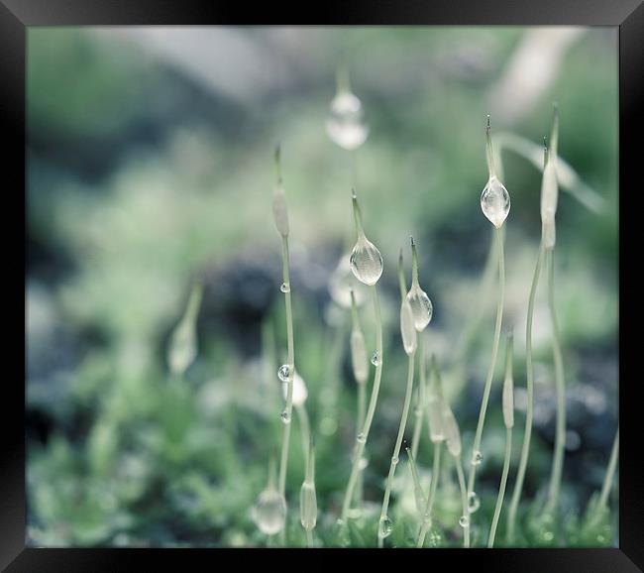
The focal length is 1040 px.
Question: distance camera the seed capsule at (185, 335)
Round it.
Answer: 2 in from the camera.

